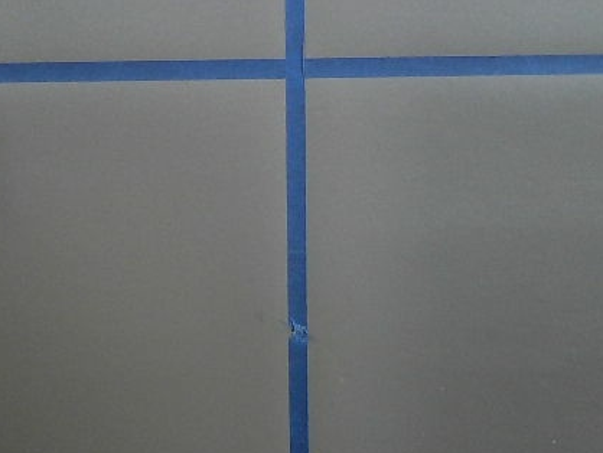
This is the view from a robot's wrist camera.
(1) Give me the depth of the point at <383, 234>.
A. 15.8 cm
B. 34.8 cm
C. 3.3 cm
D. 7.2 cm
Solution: B
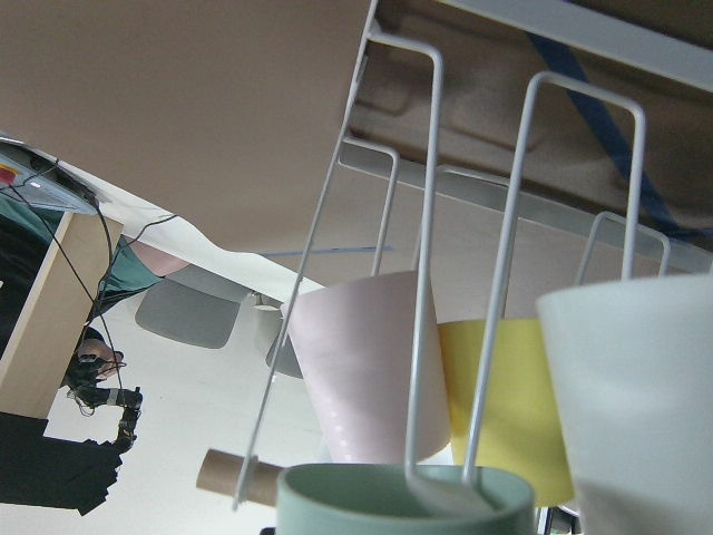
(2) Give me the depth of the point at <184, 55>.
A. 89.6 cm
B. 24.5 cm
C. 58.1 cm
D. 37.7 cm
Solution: B
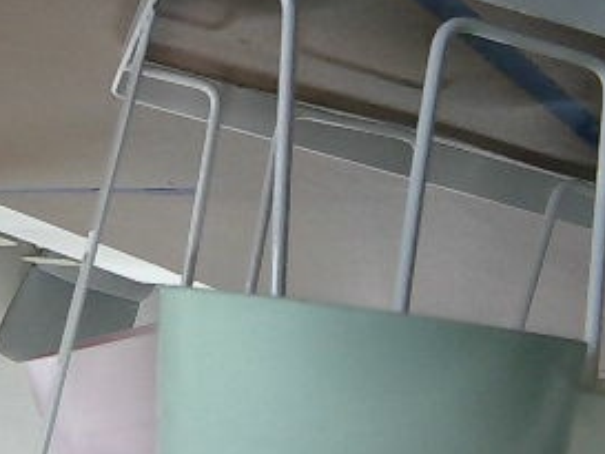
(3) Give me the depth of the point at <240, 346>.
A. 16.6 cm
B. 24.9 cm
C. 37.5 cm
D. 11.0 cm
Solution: A
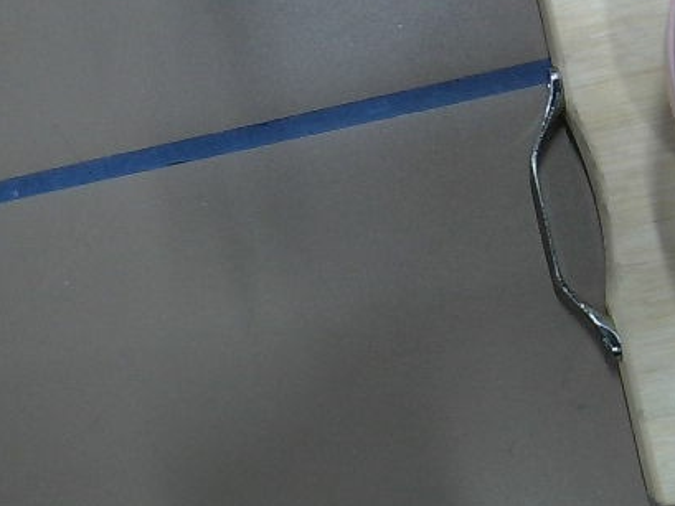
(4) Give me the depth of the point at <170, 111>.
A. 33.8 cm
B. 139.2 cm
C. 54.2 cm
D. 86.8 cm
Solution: A
